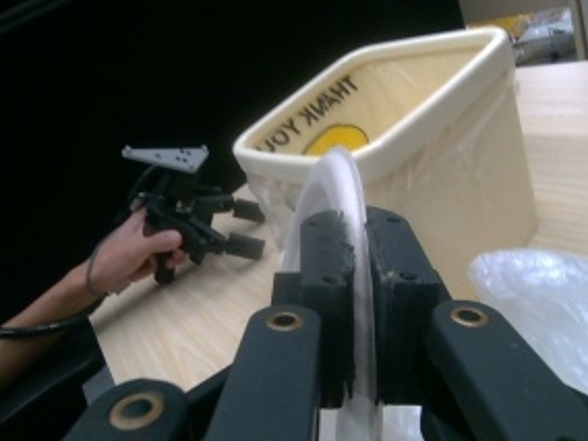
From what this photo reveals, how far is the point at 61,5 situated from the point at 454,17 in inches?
45.49

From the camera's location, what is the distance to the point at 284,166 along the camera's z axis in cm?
27.2

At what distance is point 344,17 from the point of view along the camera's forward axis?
5.039 ft

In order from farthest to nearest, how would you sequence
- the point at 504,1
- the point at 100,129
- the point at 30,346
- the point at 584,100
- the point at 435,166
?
1. the point at 504,1
2. the point at 100,129
3. the point at 30,346
4. the point at 584,100
5. the point at 435,166

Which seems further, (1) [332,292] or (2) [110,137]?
(2) [110,137]

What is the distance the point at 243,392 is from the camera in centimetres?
5.6

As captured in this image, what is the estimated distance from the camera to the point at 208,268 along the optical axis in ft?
1.747

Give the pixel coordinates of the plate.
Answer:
(326,187)

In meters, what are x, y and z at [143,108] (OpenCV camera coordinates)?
(-0.421, -0.315, 1.269)

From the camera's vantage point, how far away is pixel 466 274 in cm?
28.9

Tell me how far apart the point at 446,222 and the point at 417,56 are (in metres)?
0.149

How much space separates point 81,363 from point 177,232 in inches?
7.25

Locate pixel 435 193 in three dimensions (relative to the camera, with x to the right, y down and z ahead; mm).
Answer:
(81, -15, 254)

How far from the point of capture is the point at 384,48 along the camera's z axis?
36.3cm

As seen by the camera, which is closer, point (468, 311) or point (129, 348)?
point (468, 311)

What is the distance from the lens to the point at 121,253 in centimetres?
48.3

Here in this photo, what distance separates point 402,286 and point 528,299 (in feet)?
0.455

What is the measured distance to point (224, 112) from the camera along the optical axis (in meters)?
1.394
